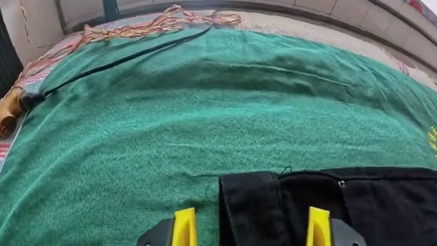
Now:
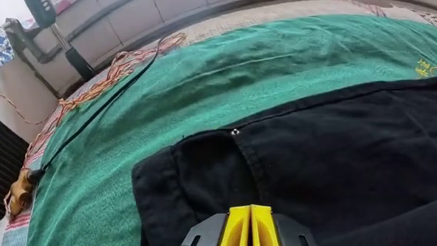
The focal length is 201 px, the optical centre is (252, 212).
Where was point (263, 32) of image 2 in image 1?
[324, 53]
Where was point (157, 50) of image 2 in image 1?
[211, 20]
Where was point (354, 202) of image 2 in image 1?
[395, 226]
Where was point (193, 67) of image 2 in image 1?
[262, 55]
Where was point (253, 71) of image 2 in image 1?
[314, 85]
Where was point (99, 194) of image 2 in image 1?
[130, 147]
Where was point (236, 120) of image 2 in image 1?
[307, 126]
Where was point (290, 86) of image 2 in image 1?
[345, 113]
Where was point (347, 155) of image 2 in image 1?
[394, 190]
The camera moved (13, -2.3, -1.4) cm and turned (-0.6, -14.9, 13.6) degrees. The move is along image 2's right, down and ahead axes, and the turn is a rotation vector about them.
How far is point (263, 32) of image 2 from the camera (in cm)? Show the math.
Match in image 1: (324, 53)
Lens distortion: too large to triangulate
Depth ~ 31.4 cm
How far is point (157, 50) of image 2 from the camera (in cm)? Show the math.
Match in image 1: (211, 20)
Lens distortion: too large to triangulate
Depth ~ 38.4 cm
